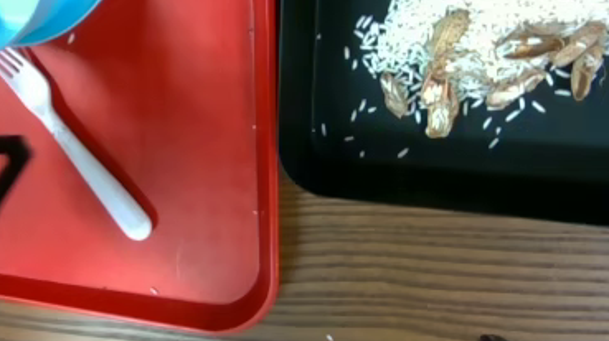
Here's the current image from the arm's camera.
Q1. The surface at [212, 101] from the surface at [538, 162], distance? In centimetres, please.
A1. 17.4 centimeters

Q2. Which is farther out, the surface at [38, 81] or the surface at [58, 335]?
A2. The surface at [58, 335]

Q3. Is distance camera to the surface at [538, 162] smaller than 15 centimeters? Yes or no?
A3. No

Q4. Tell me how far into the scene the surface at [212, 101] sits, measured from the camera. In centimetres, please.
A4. 31.0 centimeters

